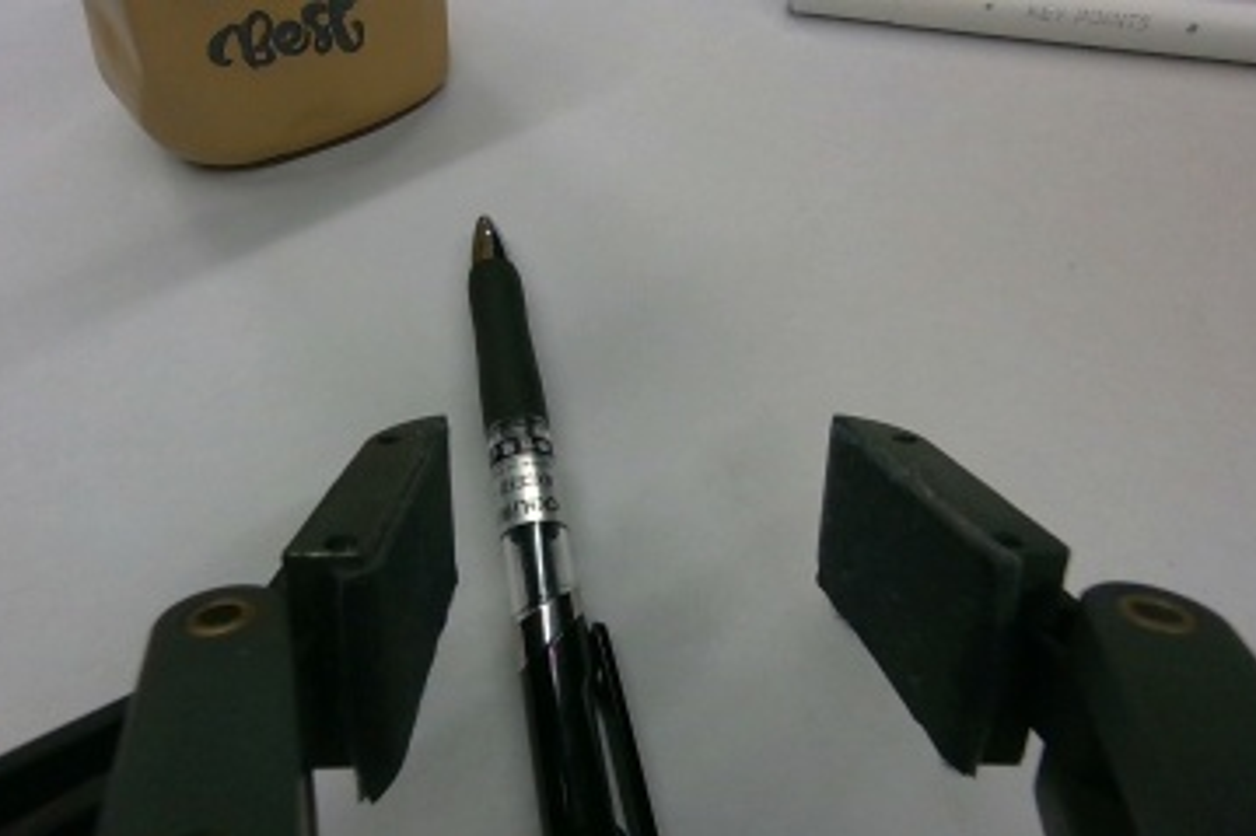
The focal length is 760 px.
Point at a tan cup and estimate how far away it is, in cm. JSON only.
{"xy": [253, 78], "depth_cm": 16.4}
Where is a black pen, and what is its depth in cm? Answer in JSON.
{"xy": [572, 687], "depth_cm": 11.7}
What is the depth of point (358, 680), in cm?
6.7
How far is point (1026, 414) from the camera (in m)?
0.144
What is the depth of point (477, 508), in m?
0.139
